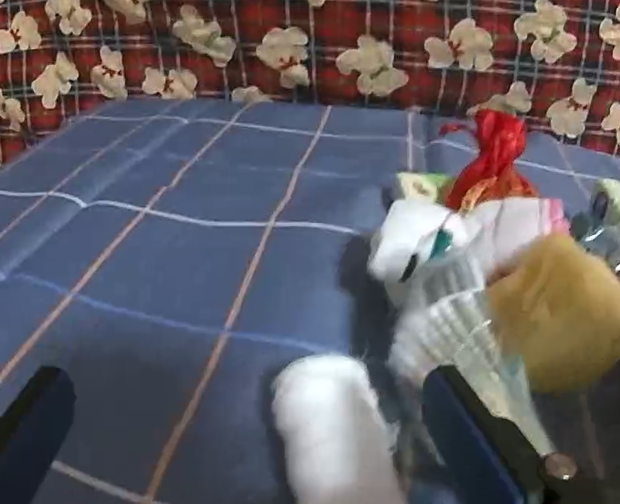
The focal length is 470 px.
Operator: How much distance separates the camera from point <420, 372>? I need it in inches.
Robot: 6.2
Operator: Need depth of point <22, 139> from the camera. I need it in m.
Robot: 0.585
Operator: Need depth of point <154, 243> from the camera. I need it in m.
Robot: 0.274
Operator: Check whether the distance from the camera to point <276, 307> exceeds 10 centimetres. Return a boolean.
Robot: True
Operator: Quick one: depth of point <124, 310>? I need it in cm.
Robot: 22.3
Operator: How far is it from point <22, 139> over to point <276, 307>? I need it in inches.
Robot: 22.8
